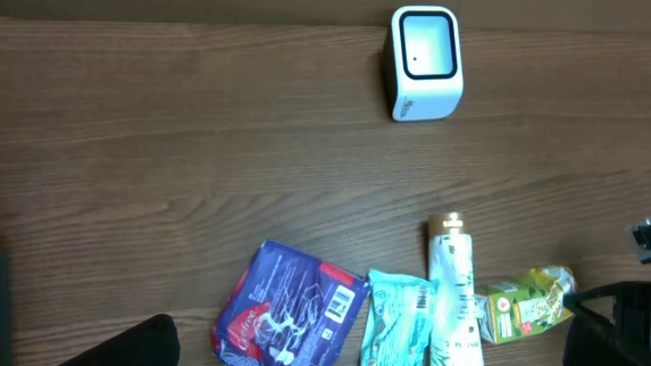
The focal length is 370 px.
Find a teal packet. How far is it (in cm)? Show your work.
Position in the image: (394, 342)
Edges: (365, 331), (429, 335)
Apparent size = √((429 - 365)² + (335 - 331)²) = 64 px
Real size ≈ 7.0 cm
Depth = focal length · real size / apparent size = 370 · 7.0 / 64 = 40.5 cm
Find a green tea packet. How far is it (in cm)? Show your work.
Position in the image: (520, 307)
Edges: (517, 278), (536, 333)
Apparent size = √((536 - 517)² + (333 - 278)²) = 58 px
Real size ≈ 6.4 cm
Depth = focal length · real size / apparent size = 370 · 6.4 / 58 = 40.8 cm
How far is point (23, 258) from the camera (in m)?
0.376
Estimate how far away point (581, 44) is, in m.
0.619
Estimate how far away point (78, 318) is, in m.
0.369
